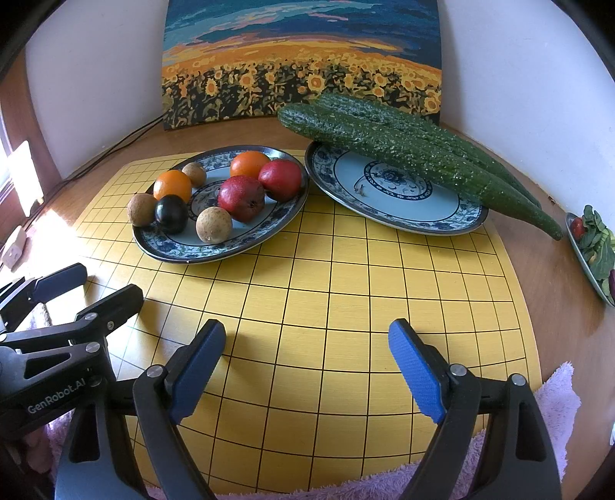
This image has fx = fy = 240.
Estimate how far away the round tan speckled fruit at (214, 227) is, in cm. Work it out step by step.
Real size ≈ 2.3 cm
Edges: (214, 206), (214, 244)
Size in the image = 244 − 206 = 38 px
Depth = focal length × real size ÷ size in the image = 240 × 2.3 ÷ 38 = 14.5 cm
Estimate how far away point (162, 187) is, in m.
0.152
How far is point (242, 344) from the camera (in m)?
0.115
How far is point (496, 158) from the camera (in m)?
0.300
